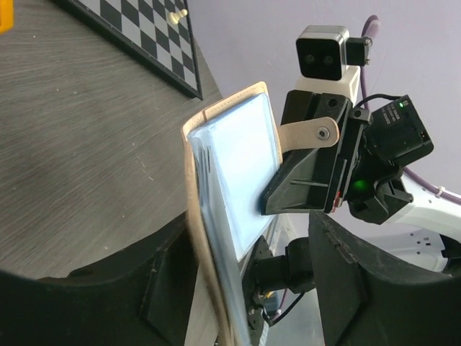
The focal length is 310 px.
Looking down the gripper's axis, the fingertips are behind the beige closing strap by 87 millimetres.
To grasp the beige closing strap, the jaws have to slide right.
